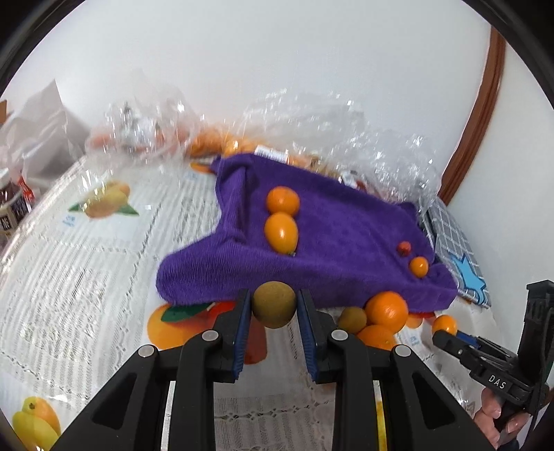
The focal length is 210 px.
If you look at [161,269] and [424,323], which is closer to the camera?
[161,269]

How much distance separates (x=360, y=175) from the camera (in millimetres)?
378

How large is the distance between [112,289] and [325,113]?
17.57 inches

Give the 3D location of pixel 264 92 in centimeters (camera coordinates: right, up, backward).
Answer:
(-1.9, 29.6, -35.3)

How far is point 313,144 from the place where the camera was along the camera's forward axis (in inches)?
15.17

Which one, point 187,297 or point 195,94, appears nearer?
point 187,297

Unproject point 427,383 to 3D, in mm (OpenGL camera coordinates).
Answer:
(52, -49, -46)

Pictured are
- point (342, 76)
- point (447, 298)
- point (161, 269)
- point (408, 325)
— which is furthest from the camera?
point (342, 76)

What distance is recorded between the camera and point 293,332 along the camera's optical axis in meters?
0.154

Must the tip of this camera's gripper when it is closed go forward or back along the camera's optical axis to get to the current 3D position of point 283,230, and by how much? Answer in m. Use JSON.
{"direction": "forward", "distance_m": 0.065}

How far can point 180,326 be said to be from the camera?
0.408 ft

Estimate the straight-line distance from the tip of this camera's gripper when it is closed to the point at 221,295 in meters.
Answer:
0.042

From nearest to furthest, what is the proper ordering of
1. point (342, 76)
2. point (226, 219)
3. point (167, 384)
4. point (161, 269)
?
point (167, 384)
point (161, 269)
point (226, 219)
point (342, 76)

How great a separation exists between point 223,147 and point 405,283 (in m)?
0.341

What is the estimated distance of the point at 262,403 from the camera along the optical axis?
0.104 meters

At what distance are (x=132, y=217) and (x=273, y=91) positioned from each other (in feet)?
1.175

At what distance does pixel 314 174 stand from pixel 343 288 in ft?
0.686

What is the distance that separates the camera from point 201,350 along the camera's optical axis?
0.222 ft

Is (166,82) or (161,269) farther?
(166,82)

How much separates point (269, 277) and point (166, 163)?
209mm

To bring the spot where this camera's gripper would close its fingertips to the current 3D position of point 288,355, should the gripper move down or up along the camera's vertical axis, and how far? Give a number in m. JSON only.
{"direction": "down", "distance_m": 0.047}

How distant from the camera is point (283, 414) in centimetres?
10.2

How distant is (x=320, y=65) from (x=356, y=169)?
24.2 centimetres

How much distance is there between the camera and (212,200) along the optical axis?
0.798 ft

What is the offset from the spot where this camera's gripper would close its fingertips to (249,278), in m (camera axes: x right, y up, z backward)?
(-0.017, 0.008, -0.019)

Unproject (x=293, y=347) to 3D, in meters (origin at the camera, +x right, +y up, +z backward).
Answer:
(0.014, -0.078, -0.143)
